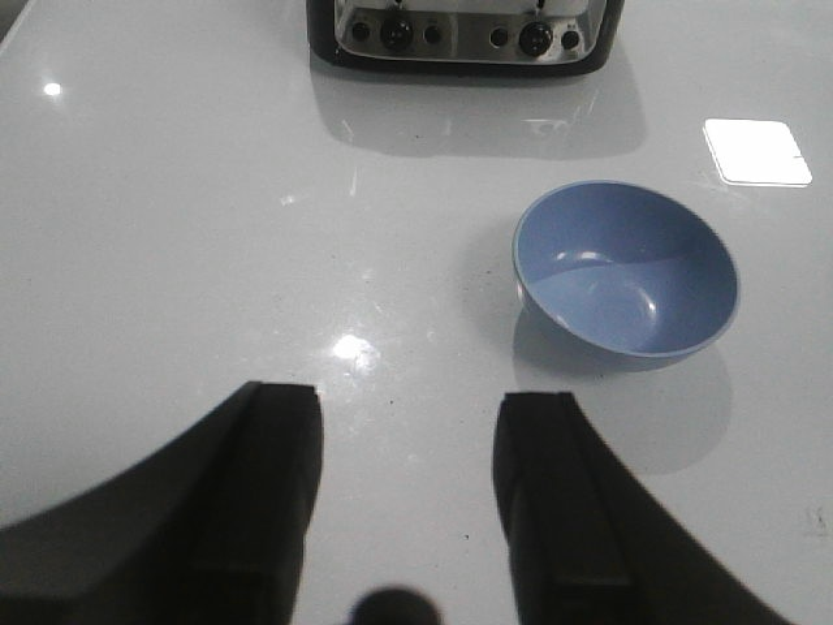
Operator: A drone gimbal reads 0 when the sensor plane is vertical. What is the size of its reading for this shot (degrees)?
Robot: 56
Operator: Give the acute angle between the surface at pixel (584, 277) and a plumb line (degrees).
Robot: 77
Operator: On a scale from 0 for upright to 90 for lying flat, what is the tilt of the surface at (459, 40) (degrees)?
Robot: 21
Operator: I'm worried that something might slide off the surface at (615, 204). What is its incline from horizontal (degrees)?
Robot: 64
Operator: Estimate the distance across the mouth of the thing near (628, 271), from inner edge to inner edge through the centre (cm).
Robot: 13
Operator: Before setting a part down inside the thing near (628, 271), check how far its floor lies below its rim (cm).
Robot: 5
